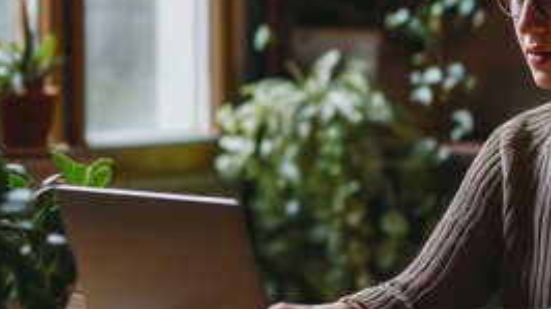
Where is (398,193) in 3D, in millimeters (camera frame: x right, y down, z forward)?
(305, 98, 5009)

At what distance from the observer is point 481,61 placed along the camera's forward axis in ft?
17.1

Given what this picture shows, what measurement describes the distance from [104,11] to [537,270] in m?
2.10

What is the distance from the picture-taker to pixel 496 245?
10.1 ft

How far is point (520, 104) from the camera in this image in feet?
16.8

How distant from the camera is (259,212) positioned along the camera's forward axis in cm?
504

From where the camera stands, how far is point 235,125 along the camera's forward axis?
16.3ft

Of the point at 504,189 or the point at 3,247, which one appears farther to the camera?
the point at 504,189

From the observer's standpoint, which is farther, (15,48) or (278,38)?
(278,38)

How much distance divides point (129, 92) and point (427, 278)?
6.88 feet

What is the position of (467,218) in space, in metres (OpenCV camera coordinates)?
(0.29, 0.10, 3.07)

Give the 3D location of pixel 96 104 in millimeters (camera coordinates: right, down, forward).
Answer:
(-430, -120, 4888)

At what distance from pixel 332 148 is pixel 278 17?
0.56m

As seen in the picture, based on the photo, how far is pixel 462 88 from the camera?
5.13m

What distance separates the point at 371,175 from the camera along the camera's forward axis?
4.88 meters

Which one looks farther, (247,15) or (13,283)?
(247,15)

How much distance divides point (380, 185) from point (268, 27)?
1.84ft

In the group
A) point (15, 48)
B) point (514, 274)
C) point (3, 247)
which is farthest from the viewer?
point (15, 48)

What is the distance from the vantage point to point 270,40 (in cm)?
521

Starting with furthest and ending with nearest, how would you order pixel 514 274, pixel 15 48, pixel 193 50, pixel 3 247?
pixel 193 50 → pixel 15 48 → pixel 514 274 → pixel 3 247

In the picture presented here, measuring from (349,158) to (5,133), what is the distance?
36.7 inches

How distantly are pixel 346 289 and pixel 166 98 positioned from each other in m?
0.67

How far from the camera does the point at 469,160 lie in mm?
5111
